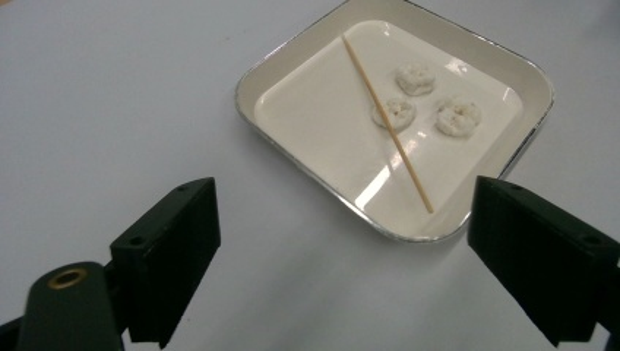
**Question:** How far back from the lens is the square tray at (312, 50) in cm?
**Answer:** 22.3

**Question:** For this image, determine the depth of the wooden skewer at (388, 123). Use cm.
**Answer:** 19.1

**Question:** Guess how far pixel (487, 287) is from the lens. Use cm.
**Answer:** 15.1

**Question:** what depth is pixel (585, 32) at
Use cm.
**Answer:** 23.4

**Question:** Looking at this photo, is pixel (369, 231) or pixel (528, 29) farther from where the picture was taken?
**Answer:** pixel (528, 29)

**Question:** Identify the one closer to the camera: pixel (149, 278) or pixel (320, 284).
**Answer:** pixel (149, 278)

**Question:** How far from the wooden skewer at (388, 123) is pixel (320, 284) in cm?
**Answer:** 10.1

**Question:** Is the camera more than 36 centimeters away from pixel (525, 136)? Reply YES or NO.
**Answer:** NO

